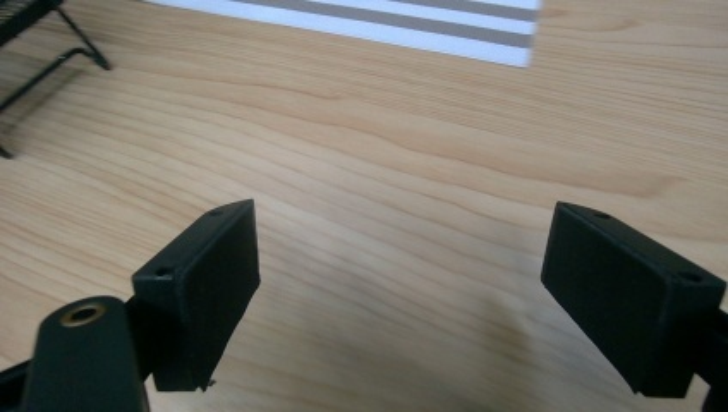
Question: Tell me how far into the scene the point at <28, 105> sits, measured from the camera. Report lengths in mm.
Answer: 182

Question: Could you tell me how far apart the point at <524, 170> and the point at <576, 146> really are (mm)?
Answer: 25

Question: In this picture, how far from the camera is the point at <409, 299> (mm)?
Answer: 119

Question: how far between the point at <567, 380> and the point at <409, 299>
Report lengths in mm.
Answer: 49

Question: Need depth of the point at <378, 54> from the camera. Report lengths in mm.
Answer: 184

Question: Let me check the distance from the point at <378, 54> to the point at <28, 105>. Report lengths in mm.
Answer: 174

